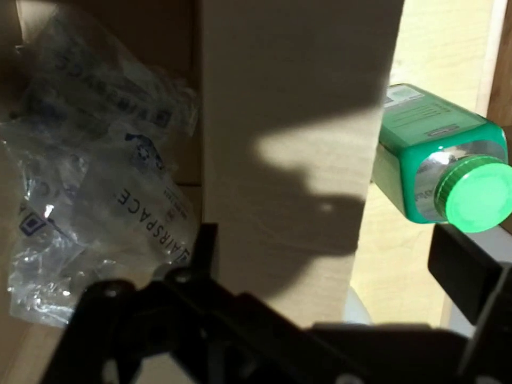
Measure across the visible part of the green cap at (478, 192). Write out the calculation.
Real size ≈ 5.8 cm
Edges: (446, 171), (509, 214)
Size in pixels = √((509 − 446)² + (214 − 171)²) = 76 px
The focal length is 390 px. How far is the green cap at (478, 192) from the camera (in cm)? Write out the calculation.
Depth = focal length × real size ÷ size in pixels = 390 × 5.8 ÷ 76 = 29.8 cm
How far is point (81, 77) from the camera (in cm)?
36.7
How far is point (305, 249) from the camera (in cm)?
21.4
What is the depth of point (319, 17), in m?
0.158
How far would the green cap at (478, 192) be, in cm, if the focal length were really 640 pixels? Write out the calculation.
Depth = focal length × real size ÷ size in pixels = 640 × 5.8 ÷ 76 = 48.8 cm
